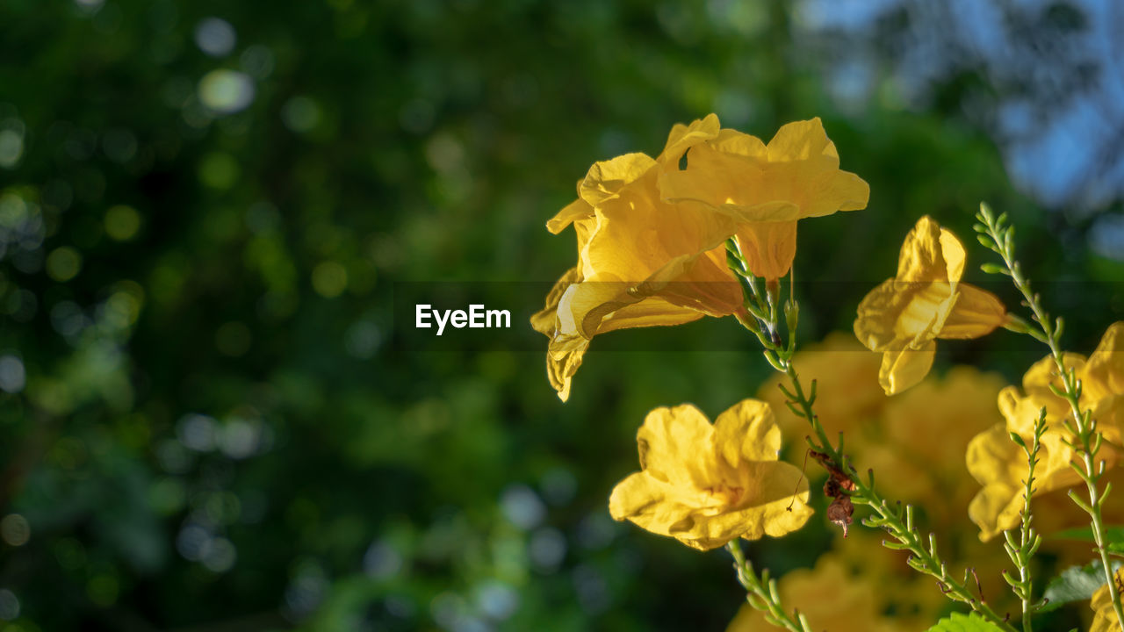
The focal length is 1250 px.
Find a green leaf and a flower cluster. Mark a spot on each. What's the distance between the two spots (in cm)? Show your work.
Green leaf: at (1074, 585), depth ≈ 33.1 cm
Flower cluster: at (687, 229), depth ≈ 32.3 cm
Gap in the image plane ≈ 14.0 cm
Depth gap = 33.1 - 32.3 = 0.8 cm
Straight-line distance = √(gap in the image plane² + depth gap²) = √(14.0² + 0.8²) = 14.0 cm
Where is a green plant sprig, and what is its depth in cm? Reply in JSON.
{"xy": [1026, 528], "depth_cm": 29.8}
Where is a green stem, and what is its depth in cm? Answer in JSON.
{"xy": [891, 515], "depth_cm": 29.3}
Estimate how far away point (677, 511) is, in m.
0.34
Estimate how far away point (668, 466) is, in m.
0.34
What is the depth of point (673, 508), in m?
0.34
